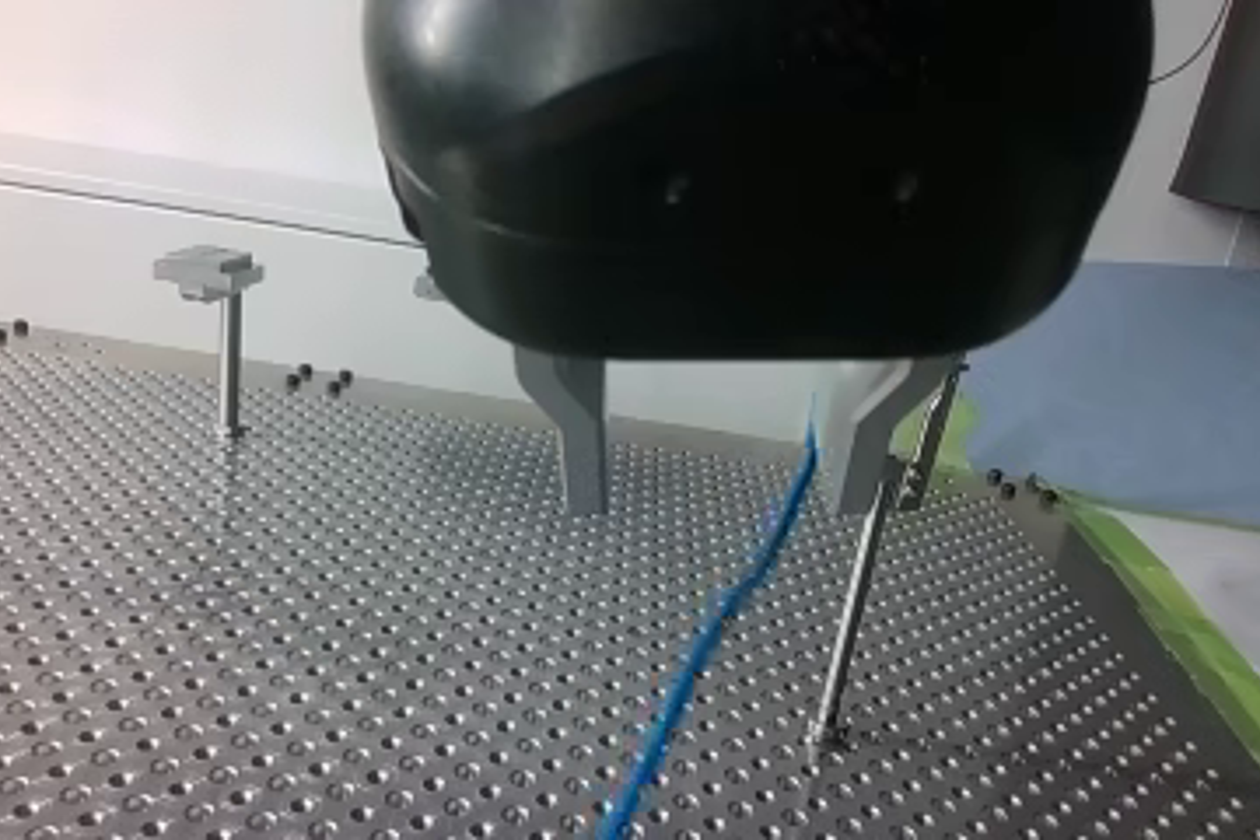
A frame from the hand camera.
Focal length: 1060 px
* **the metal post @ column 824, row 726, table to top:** 0.118 metres.
